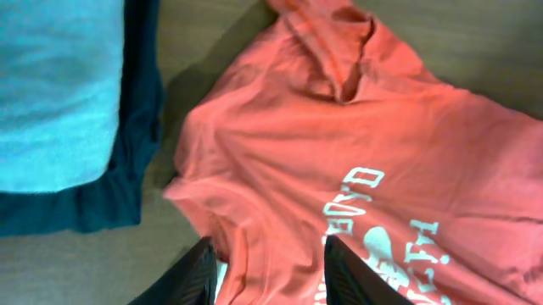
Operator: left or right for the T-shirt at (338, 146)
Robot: right
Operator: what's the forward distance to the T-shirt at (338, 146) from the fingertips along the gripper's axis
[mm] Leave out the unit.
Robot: 170
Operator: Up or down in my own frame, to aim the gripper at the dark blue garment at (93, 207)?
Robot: down
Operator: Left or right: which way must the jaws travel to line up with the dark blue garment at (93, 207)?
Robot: left
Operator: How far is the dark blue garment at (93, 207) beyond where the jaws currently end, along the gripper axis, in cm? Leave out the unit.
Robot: 8.4
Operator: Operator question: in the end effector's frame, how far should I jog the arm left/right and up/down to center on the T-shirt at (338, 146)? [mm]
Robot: 64 right and 39 down
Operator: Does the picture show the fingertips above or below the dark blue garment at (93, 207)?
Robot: below
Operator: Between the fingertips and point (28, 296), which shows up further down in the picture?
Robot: point (28, 296)
